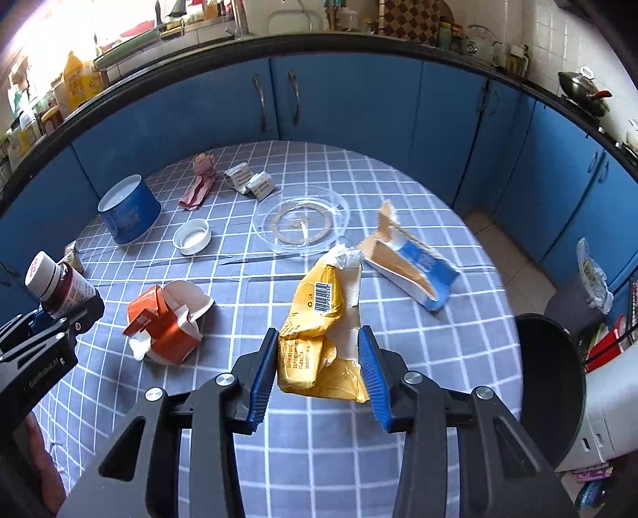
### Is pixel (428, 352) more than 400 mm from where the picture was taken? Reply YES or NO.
NO

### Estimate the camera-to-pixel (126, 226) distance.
approximately 219 mm

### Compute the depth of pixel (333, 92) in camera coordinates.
approximately 394 mm

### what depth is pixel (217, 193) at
approximately 273 mm

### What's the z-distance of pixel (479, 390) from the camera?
approximately 62 mm

